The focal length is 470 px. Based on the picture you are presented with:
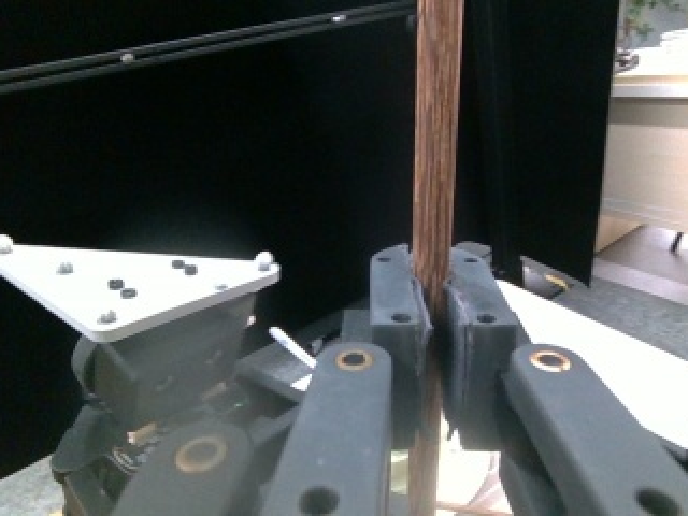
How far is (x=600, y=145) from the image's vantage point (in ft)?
4.045

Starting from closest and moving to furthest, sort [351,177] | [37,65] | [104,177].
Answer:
[37,65], [104,177], [351,177]

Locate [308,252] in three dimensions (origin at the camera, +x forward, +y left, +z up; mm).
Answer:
(1434, 104, 16)

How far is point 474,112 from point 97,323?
5.226 ft

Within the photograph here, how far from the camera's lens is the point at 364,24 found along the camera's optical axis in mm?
1290

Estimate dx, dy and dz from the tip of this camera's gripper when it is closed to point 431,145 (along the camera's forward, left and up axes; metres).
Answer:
(-0.024, 0.001, 0.027)

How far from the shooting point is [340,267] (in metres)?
1.521

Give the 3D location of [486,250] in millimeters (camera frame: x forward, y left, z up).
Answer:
(1816, -570, 30)

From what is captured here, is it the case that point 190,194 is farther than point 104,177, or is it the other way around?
point 190,194

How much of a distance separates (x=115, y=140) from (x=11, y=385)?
0.620 m

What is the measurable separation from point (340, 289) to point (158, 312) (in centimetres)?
139.4

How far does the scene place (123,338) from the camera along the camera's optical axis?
153 millimetres

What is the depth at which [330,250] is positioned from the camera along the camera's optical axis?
1.474m

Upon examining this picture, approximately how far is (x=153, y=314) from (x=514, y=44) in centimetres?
147.9

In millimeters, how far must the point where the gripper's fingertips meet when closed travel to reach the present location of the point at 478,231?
1756

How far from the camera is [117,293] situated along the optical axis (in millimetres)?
165

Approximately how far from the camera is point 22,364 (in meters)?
1.138

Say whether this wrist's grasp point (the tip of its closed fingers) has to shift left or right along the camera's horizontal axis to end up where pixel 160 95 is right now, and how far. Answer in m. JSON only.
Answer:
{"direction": "left", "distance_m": 0.431}

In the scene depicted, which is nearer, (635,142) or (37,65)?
(37,65)

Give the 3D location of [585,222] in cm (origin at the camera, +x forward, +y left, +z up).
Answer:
(137.1, -74.2, 10.9)

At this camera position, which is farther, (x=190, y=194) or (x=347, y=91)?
(x=347, y=91)

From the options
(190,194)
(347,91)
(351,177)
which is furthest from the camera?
(351,177)

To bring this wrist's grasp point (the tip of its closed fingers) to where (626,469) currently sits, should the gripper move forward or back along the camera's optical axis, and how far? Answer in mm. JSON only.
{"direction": "back", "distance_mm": 65}

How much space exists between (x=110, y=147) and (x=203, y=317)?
3.406 feet

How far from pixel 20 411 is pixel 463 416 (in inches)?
54.83

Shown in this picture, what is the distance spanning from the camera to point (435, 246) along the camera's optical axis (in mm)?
91

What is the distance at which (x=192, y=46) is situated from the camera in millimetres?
1085
